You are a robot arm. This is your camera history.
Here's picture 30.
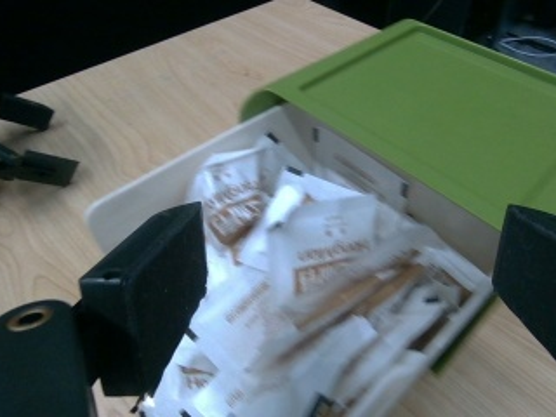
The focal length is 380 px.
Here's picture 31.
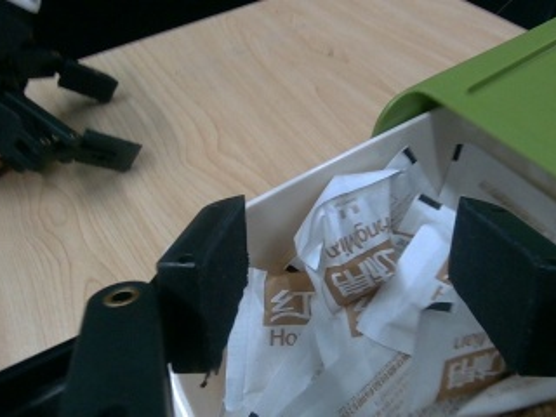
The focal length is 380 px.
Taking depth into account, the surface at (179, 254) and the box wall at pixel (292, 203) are 0.06 m apart.
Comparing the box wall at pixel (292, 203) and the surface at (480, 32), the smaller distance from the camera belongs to the box wall at pixel (292, 203).
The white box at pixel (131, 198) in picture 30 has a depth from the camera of 0.17 m.
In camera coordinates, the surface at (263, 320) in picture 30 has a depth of 0.17 m.
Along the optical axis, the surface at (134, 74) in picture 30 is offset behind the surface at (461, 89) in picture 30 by 0.26 m.
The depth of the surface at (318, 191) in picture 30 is 0.21 m.
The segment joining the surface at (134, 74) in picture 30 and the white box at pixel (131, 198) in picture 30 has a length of 0.33 m.
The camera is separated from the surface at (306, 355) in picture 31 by 0.13 m.
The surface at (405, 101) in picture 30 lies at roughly 0.18 m from the camera.
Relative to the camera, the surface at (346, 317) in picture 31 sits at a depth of 0.13 m.
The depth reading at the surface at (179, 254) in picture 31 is 0.07 m.
